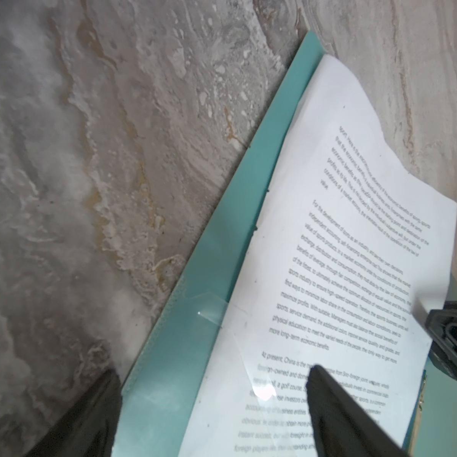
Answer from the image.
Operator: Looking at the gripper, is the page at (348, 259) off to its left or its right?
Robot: Looks like right.
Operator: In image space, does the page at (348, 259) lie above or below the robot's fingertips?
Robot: The page at (348, 259) appears above the robot's fingertips in the shot.
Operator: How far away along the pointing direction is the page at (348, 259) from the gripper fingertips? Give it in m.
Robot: That'd be 0.083m.
